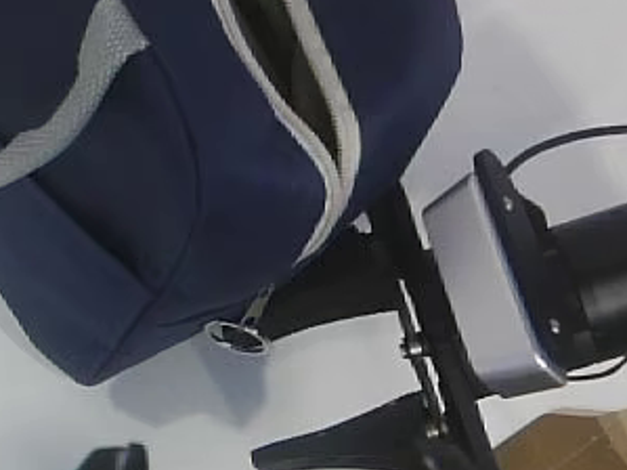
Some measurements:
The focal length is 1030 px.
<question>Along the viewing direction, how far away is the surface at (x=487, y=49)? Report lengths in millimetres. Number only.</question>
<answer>639</answer>
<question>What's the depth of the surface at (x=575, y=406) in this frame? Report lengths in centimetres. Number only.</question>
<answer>57.9</answer>
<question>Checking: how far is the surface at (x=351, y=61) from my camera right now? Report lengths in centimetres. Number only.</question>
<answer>35.0</answer>
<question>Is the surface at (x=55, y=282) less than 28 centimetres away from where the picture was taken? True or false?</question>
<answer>False</answer>
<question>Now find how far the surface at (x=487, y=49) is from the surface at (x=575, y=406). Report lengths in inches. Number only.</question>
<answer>8.6</answer>
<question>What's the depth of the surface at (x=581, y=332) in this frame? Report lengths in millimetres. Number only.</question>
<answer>332</answer>
